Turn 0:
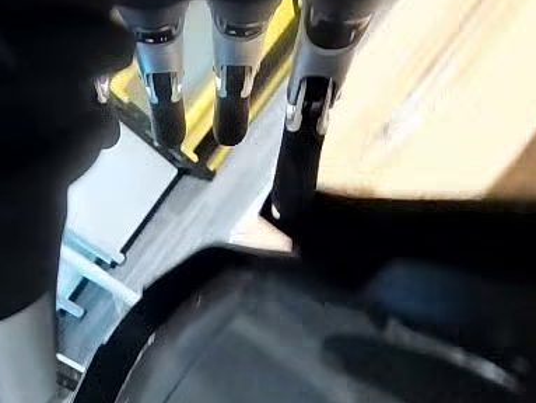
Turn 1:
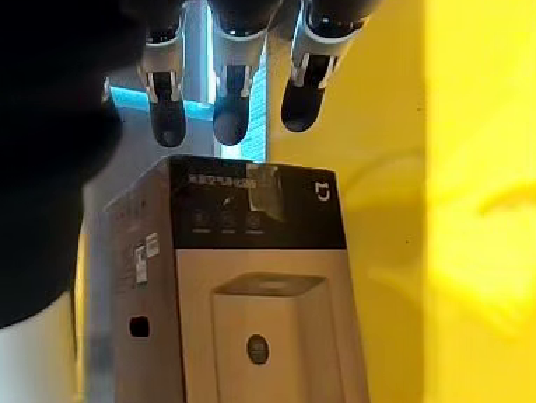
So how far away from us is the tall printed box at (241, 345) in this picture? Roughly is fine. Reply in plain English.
The depth of the tall printed box at (241, 345) is 0.51 metres.
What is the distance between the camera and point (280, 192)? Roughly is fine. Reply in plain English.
Looking through the camera, point (280, 192) is about 0.59 metres away.
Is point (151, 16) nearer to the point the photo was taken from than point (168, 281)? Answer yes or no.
yes
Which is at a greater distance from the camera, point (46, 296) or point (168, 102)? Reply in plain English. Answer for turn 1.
Between point (46, 296) and point (168, 102), the one lying at greater depth is point (168, 102).
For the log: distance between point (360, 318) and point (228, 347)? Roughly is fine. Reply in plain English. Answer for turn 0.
Point (360, 318) and point (228, 347) sit about 0.06 metres from each other.
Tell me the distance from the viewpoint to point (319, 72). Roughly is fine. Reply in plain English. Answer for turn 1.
From the lens, point (319, 72) is about 0.14 metres away.
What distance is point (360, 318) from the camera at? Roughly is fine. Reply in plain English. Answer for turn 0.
The range from the camera to point (360, 318) is 0.15 metres.
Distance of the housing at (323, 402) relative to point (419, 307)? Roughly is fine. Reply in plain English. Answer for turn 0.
The segment joining point (419, 307) and the housing at (323, 402) has a length of 0.04 metres.
